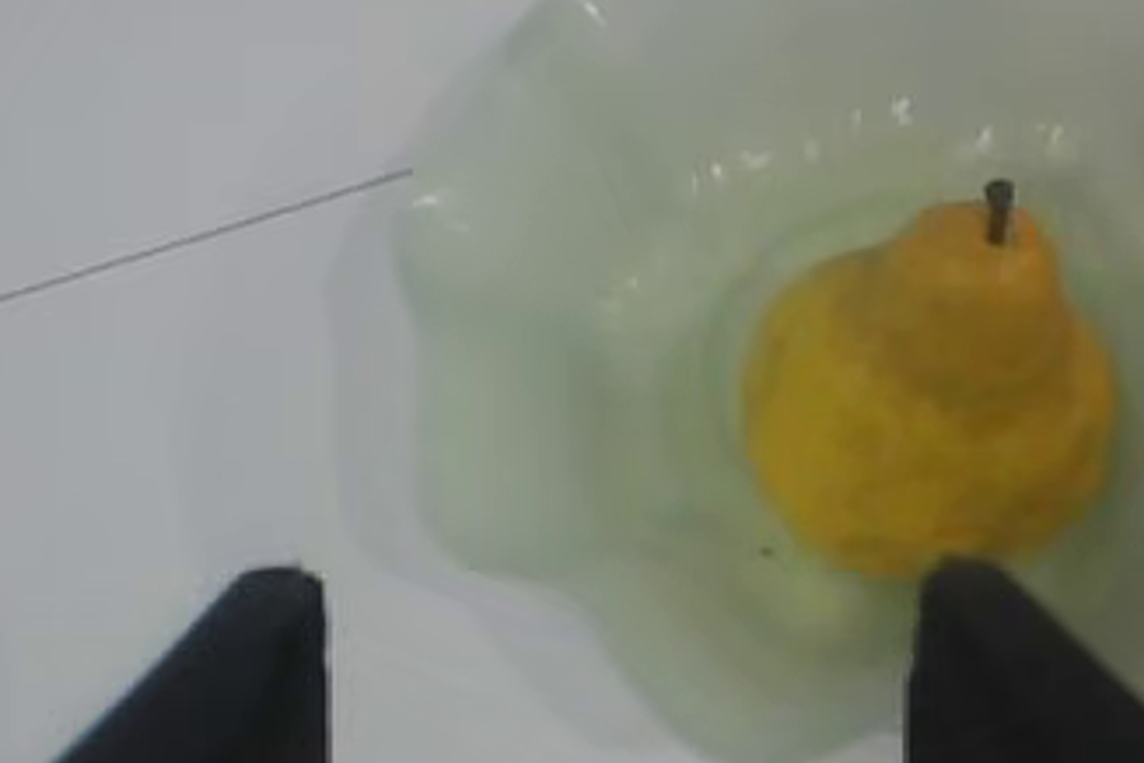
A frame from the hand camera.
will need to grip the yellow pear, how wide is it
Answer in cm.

7.1 centimeters

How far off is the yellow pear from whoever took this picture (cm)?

32.0 centimeters

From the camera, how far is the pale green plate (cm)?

42.5 centimeters

